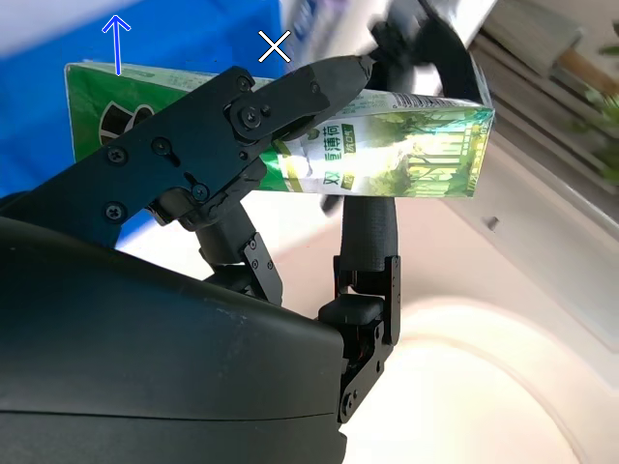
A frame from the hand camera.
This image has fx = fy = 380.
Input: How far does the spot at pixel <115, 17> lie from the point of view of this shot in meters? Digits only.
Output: 0.267
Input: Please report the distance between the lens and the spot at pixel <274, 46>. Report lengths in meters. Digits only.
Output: 0.312
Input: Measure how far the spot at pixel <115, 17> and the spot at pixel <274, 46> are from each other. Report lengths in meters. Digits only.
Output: 0.117
